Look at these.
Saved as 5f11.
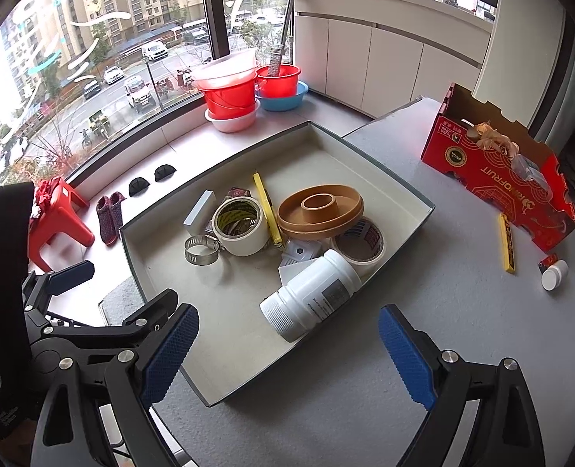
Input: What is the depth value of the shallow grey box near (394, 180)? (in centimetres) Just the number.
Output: 24.9
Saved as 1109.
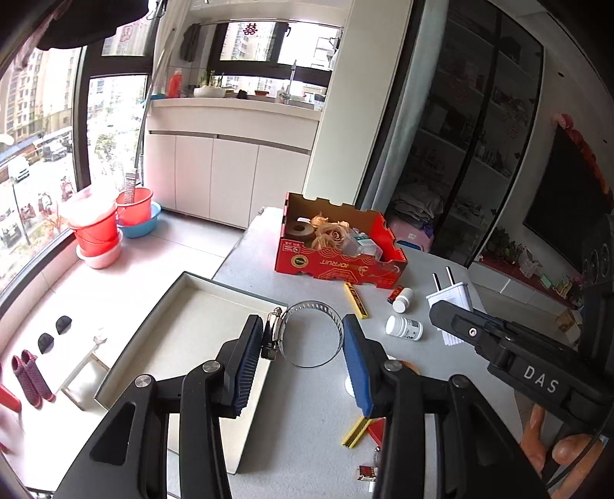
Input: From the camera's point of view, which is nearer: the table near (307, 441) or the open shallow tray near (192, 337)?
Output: table
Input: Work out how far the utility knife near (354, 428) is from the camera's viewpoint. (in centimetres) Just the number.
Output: 26.5
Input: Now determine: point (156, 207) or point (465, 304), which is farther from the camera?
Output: point (156, 207)
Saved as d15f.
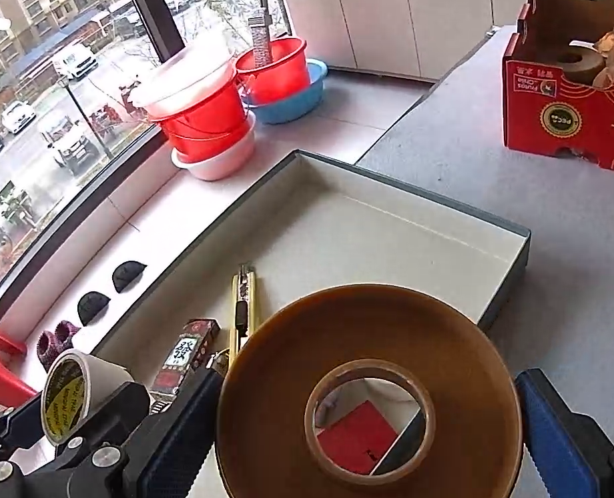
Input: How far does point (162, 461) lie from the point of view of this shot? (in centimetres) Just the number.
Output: 7.5
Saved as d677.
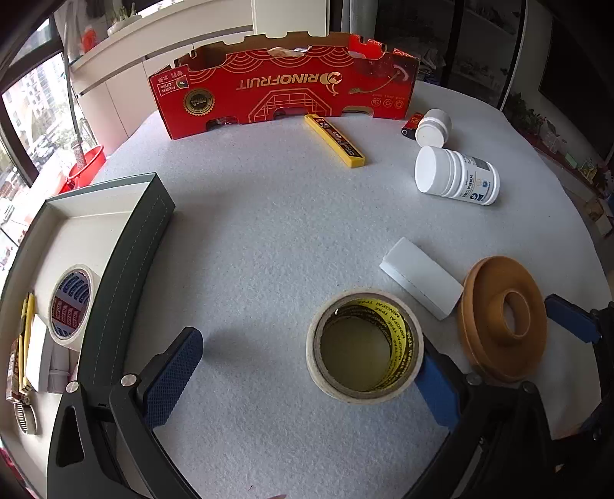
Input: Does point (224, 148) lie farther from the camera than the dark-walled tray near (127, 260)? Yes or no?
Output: yes
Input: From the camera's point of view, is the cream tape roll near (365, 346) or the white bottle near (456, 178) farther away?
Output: white bottle
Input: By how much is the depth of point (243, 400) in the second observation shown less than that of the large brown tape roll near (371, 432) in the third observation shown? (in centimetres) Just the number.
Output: 12.3
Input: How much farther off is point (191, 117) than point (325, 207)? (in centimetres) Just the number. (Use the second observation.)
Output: 40.4
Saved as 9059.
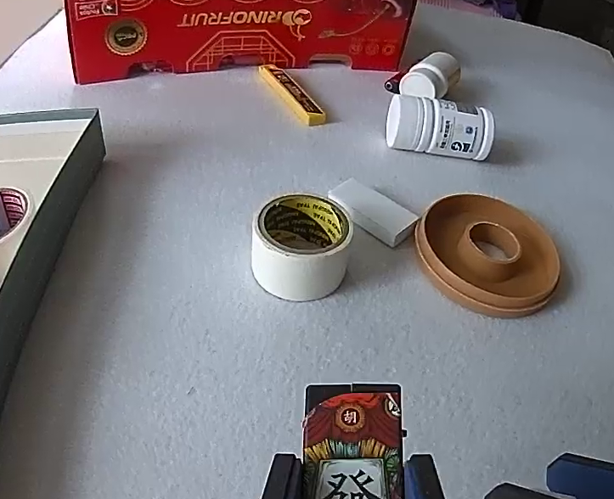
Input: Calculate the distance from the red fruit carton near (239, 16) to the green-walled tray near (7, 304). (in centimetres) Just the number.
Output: 29.5
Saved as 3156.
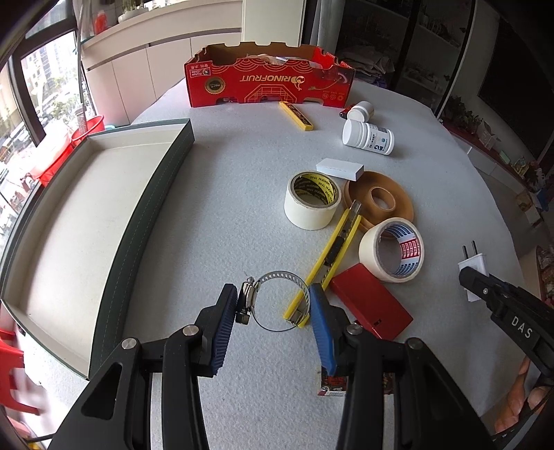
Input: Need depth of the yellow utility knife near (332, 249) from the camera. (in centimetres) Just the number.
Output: 16.2
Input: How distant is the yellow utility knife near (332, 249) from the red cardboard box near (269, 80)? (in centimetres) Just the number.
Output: 29.7
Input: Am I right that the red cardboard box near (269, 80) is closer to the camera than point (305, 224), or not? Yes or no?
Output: no
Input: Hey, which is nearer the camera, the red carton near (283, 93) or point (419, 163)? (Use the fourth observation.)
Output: point (419, 163)
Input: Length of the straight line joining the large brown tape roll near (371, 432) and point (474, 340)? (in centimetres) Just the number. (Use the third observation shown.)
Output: 11.5
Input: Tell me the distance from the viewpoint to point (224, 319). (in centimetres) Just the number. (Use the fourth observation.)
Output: 11.8
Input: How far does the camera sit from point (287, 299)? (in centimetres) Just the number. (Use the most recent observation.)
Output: 15.5
